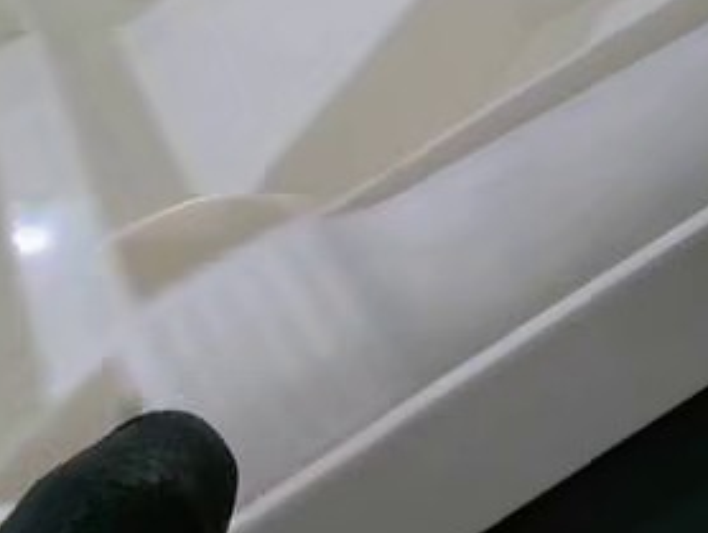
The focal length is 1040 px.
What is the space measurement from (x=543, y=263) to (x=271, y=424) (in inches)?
1.87

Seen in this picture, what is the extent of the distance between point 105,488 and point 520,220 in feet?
0.31

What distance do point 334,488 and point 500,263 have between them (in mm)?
43

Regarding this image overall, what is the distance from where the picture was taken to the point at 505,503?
0.16 metres

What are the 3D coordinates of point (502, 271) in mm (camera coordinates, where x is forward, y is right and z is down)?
(158, 23, 1)

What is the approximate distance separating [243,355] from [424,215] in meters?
0.04

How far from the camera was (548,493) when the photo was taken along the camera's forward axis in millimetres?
176

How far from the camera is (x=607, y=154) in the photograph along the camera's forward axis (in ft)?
0.53

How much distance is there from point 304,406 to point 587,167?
5.7 cm

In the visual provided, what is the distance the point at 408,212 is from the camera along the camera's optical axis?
166 mm

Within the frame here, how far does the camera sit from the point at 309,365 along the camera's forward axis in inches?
6.17

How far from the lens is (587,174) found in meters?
0.16

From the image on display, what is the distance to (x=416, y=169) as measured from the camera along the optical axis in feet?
0.56

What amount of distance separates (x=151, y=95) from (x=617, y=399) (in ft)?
0.63

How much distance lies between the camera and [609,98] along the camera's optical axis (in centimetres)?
16.9

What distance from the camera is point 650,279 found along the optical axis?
0.473ft

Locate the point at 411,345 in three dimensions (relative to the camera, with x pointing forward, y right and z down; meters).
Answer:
(0.155, 0.009, 0.012)

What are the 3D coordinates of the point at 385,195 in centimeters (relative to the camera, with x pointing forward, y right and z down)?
(16.9, 0.5, -1.1)
